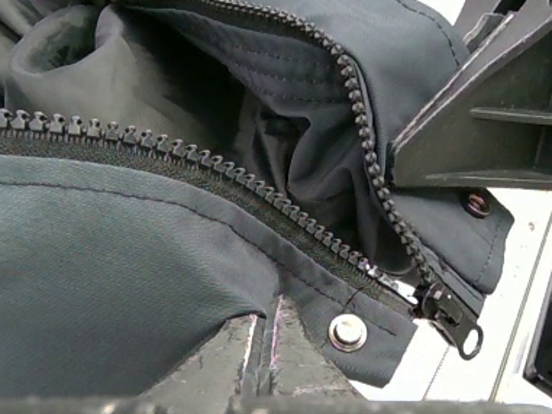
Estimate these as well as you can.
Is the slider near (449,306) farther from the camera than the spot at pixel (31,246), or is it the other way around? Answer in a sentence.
Between the slider near (449,306) and the spot at pixel (31,246), the more distant from the lens is the slider near (449,306).
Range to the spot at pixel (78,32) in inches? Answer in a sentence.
The distance between the lens and the spot at pixel (78,32) is 10.5 inches.
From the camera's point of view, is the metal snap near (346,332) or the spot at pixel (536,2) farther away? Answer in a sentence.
Comparing the spot at pixel (536,2) with the metal snap near (346,332), the object at greater depth is the spot at pixel (536,2).
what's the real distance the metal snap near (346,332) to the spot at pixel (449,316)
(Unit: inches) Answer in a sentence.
The metal snap near (346,332) and the spot at pixel (449,316) sit about 1.5 inches from each other.
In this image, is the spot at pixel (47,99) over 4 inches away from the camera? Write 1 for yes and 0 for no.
1
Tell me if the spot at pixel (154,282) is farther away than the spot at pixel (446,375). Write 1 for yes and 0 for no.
0
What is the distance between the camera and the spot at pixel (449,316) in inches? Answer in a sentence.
The camera is separated from the spot at pixel (449,316) by 6.3 inches.
